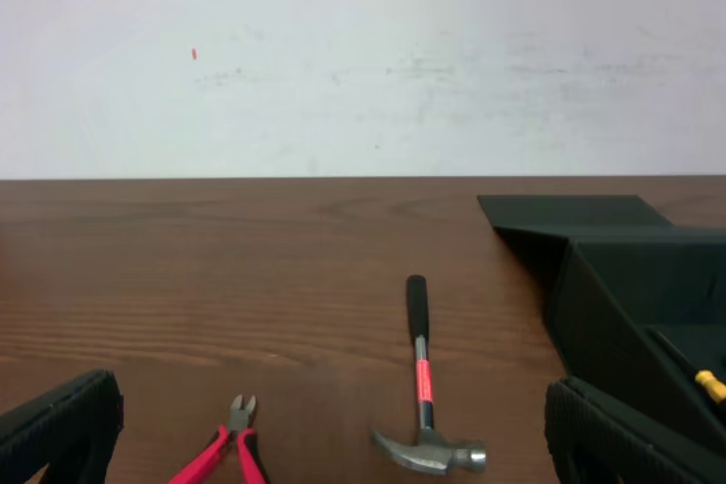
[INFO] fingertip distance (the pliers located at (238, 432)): 19.8cm
